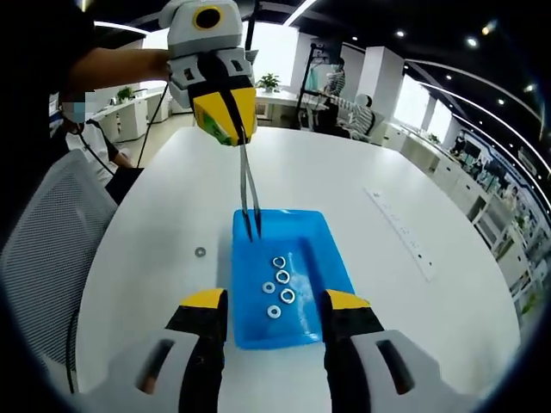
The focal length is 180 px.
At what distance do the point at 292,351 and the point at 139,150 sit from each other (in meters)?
2.990

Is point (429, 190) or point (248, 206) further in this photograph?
point (429, 190)

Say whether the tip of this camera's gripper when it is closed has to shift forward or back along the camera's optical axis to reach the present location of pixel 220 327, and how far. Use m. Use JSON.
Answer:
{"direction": "back", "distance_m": 0.054}

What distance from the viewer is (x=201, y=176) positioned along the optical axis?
0.375 m

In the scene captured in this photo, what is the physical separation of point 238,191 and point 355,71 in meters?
4.655

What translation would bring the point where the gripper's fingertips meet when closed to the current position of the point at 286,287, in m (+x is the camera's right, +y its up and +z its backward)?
(0.008, -0.035, -0.088)

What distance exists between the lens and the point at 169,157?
42.9 cm

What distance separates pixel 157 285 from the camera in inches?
7.17

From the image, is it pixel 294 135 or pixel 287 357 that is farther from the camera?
pixel 294 135

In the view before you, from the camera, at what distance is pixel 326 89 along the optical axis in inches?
63.79

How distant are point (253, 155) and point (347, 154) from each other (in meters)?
0.367

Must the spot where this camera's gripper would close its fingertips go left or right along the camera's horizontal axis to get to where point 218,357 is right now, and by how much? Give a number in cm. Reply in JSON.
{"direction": "left", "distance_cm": 2.9}

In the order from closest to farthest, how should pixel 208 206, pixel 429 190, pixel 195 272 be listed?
1. pixel 195 272
2. pixel 208 206
3. pixel 429 190

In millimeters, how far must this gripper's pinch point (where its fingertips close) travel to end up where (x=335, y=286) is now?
99

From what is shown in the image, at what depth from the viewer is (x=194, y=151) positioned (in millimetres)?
474

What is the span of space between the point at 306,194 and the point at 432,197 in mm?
567

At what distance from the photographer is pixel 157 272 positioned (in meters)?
0.195

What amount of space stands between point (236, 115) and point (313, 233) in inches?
7.76

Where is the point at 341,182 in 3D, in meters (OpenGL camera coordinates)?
(0.166, 0.071, -0.445)

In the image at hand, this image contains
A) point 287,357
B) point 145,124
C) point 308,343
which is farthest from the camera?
point 145,124

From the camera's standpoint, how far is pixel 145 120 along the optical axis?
2454 mm

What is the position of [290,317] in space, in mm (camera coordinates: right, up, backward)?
(16, -124, -183)

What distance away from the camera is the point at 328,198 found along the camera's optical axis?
0.382 meters

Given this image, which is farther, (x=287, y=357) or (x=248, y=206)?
(x=248, y=206)

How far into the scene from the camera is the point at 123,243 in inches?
8.27

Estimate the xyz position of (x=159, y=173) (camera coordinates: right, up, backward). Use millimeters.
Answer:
(-281, 89, -367)

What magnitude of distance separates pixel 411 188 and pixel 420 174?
1.005 ft
